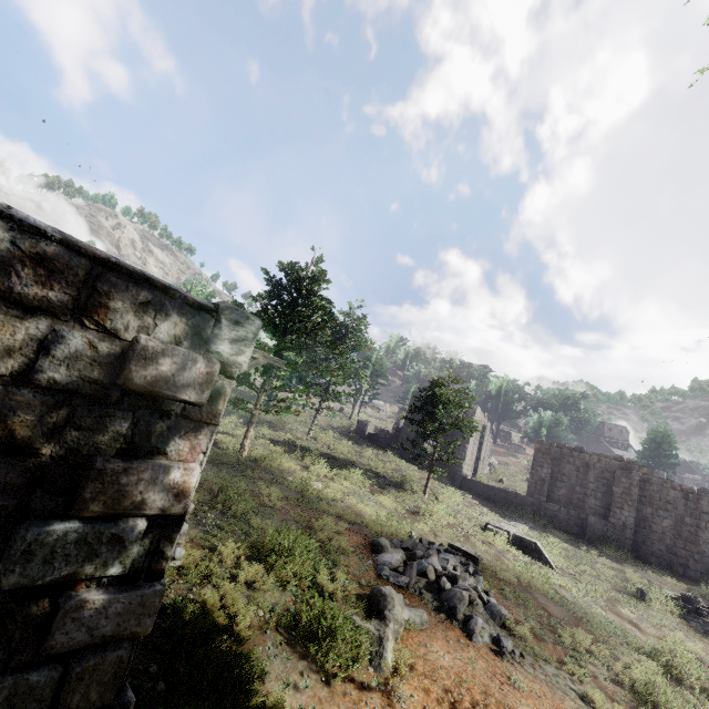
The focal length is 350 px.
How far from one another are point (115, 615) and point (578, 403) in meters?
73.7

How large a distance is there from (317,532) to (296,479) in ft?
18.4

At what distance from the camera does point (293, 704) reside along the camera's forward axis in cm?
513

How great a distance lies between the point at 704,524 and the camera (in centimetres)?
2112

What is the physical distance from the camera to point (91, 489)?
2.30 meters

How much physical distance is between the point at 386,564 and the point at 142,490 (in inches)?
371

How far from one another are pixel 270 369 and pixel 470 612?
42.6ft

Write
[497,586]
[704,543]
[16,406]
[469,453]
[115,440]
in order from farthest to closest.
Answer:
1. [469,453]
2. [704,543]
3. [497,586]
4. [115,440]
5. [16,406]

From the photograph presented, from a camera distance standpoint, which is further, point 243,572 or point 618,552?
point 618,552

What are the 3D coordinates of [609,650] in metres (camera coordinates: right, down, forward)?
(7.36, 8.54, 10.21)

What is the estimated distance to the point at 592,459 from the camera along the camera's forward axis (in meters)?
25.1

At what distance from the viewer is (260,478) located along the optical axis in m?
14.5

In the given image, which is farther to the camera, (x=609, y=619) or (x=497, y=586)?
(x=609, y=619)

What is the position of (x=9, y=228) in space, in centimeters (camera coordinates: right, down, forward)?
(-191, -70, 196)

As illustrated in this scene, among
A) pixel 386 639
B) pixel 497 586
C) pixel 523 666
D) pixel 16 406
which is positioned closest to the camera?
pixel 16 406

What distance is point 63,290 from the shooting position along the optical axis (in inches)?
85.1

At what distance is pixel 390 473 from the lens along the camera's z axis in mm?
23172

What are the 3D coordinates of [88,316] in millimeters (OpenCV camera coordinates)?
(-1703, -244, 2266)

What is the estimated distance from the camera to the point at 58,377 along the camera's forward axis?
2178 millimetres

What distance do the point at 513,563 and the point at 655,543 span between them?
15.4 meters

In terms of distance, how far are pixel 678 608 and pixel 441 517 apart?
11.2 meters

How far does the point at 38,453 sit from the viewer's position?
214 cm

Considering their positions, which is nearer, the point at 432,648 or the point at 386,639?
the point at 386,639
